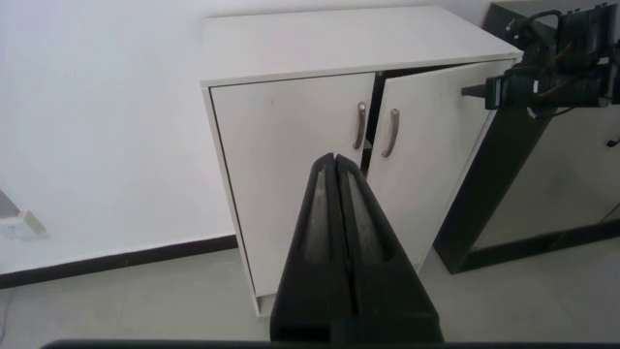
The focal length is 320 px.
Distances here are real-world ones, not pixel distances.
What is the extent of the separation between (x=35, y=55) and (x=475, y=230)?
1215 mm

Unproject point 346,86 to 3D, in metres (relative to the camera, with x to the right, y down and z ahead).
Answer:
(0.060, -0.147, 0.512)

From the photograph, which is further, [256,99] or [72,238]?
[72,238]

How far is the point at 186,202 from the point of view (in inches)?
39.95

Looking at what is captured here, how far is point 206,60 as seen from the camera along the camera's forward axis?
490 millimetres

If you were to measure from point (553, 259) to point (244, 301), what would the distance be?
3.902ft

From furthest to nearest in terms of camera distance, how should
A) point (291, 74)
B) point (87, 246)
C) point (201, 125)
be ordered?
point (87, 246) → point (201, 125) → point (291, 74)

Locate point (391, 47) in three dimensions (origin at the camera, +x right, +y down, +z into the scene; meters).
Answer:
(0.146, -0.230, 0.556)

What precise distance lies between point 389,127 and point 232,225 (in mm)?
741

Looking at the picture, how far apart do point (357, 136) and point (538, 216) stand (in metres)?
0.804

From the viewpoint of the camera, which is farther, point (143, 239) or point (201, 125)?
point (143, 239)

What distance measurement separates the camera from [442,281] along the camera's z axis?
45.49 inches

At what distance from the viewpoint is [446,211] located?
2.815 feet

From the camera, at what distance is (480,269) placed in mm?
1193

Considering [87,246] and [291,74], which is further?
[87,246]

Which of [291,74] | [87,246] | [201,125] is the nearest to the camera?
[291,74]

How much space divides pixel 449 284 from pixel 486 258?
0.163 m

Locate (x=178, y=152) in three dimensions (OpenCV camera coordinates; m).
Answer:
(-0.362, -0.071, 0.884)

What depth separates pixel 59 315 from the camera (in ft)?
3.376

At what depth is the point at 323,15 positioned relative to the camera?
0.678 meters

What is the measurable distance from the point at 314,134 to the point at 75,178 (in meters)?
0.725

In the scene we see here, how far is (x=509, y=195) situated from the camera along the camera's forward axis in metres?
0.873

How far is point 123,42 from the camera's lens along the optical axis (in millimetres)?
675
